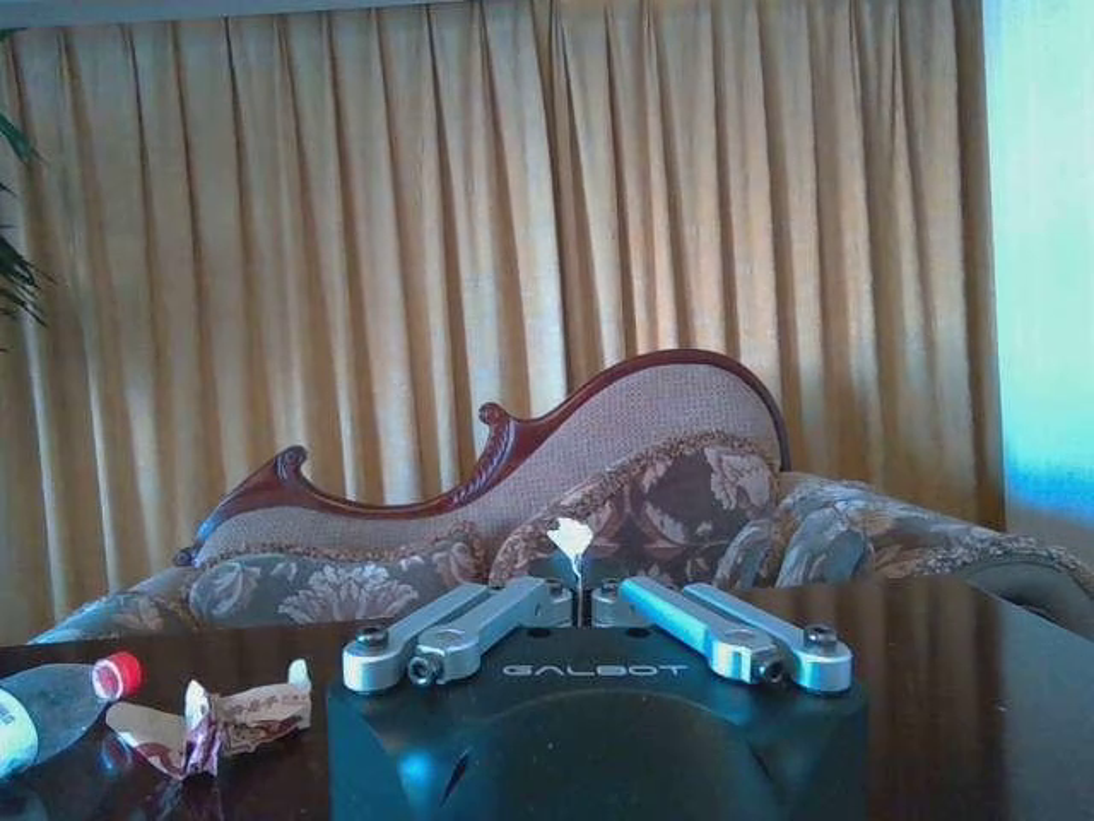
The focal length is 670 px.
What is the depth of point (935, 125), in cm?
237.9
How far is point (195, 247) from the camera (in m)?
2.326
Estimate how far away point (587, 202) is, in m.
2.371
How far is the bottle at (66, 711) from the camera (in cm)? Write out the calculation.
Physical size ≈ 5.5 cm
Endpoints: (51, 664), (76, 740)
Size in the image = sqrt((76 - 51)^2 + (740 - 664)^2) = 80 px
Distance from the camera = focal length * physical size / size in the image = 670 * 5.5 / 80 = 46.1 cm
